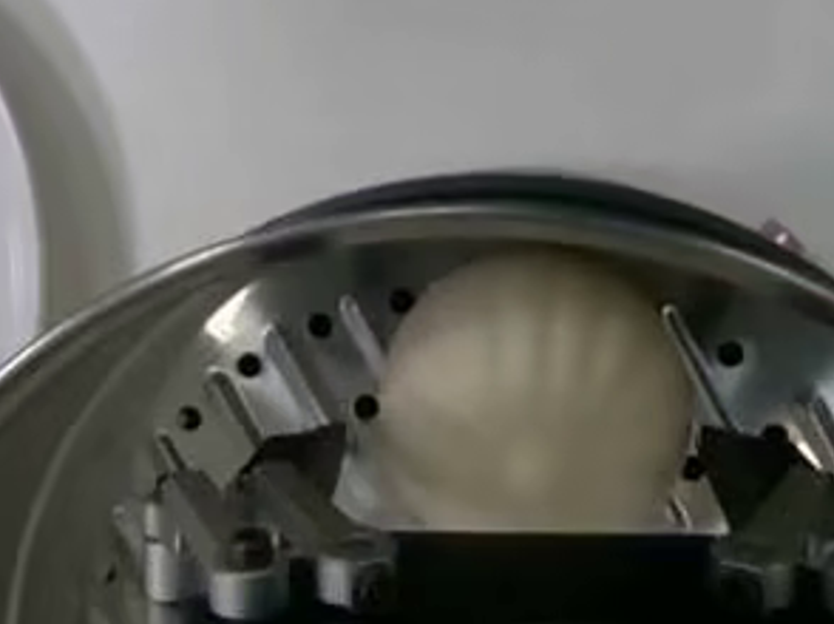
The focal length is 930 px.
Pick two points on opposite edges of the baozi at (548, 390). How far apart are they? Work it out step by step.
Physical span: about 7.3 cm
Edges: (382, 386), (694, 395)
Span in the image = sqrt((694 - 382)^2 + (395 - 386)^2) = 312 px
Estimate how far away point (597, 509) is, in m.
0.200
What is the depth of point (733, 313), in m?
0.237
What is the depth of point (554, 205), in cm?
17.1
